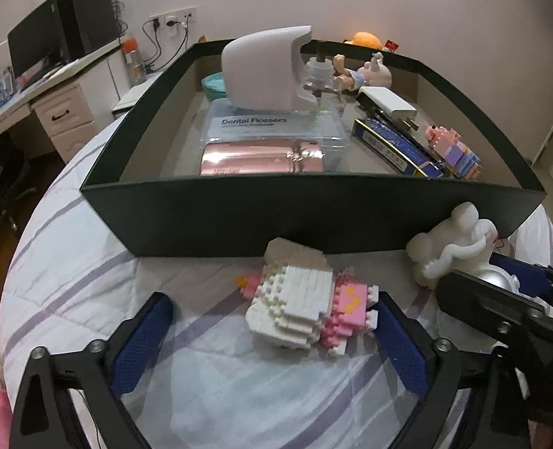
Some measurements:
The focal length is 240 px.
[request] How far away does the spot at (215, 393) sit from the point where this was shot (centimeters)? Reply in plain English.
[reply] The spot at (215, 393) is at a depth of 8 centimeters.
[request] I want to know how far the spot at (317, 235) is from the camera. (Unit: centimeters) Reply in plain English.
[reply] Along the camera's viewing axis, the spot at (317, 235) is 11 centimeters out.
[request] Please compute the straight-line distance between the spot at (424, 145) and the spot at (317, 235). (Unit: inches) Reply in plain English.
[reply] The spot at (317, 235) lies at a distance from the spot at (424, 145) of about 7 inches.
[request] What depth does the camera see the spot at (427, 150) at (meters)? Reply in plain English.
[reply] Seen from the camera, the spot at (427, 150) lies at a depth of 0.16 meters.
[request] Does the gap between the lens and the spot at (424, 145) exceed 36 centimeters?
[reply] no
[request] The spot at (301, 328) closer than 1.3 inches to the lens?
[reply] no
